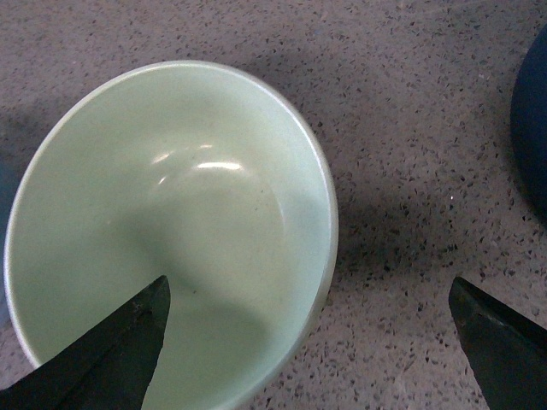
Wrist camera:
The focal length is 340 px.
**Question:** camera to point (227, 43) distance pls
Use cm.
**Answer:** 19.4 centimetres.

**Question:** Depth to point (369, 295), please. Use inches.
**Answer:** 6.0 inches.

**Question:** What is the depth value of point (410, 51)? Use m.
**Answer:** 0.169 metres.

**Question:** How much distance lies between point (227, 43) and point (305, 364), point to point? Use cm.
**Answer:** 17.5 centimetres.

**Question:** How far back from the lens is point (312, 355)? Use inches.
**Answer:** 6.0 inches.

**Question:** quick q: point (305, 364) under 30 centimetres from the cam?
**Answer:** Yes.

